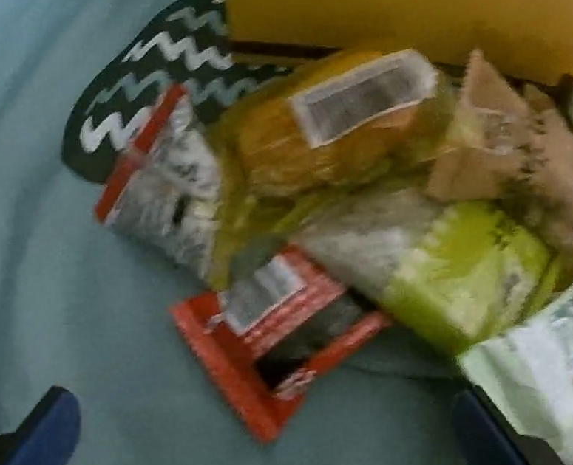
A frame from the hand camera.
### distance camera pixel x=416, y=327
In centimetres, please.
15.1 centimetres.

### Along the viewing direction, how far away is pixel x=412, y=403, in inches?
It's about 6.7 inches away.

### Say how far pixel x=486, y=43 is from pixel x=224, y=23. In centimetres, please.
Roughly 14.1 centimetres in a straight line.

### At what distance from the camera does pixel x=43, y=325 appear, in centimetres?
It's about 17.3 centimetres away.

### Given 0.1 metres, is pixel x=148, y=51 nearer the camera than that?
no

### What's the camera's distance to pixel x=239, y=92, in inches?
Maybe 8.5 inches.

